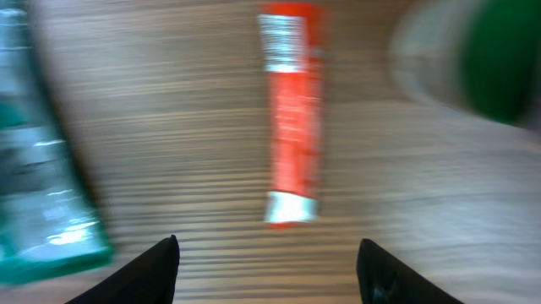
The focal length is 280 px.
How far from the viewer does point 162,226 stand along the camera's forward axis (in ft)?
0.712

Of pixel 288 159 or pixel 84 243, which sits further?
pixel 84 243

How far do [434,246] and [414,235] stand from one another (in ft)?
0.065

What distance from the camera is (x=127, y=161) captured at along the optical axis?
0.201 metres

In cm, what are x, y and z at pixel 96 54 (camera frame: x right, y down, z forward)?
(-11.2, -6.4, 17.8)

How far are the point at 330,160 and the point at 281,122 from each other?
4.7 centimetres

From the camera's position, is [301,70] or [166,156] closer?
[301,70]

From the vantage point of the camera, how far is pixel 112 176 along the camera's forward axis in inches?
8.06

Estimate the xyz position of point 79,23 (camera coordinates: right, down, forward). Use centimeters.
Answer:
(-12.0, -8.1, 17.2)

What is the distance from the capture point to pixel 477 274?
0.721 feet

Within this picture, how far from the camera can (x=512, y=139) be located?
18.5 centimetres

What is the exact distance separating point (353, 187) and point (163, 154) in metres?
0.141

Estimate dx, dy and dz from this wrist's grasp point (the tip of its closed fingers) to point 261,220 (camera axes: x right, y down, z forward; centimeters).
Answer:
(-0.5, 1.9, 11.7)

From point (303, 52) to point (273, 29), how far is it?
2.3 centimetres

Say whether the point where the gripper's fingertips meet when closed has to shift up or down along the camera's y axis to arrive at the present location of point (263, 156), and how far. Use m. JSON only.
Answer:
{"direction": "up", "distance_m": 0.031}

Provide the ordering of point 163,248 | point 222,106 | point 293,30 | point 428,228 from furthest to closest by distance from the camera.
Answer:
1. point 428,228
2. point 222,106
3. point 293,30
4. point 163,248

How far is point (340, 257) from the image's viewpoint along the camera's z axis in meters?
0.220

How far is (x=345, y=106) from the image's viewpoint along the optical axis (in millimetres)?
183

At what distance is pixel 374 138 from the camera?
0.620ft

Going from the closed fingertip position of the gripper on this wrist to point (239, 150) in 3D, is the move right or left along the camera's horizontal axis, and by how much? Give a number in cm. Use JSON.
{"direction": "left", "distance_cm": 2.0}

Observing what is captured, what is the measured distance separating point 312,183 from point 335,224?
4.0 centimetres

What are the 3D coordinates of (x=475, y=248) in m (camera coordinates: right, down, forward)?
(0.163, 0.076, 0.212)

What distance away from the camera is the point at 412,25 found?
16.6 cm

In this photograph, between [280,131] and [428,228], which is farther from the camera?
[428,228]

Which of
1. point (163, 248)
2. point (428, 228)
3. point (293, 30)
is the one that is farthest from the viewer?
point (428, 228)

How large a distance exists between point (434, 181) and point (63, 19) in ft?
0.895

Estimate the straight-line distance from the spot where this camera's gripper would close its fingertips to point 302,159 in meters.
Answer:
0.096
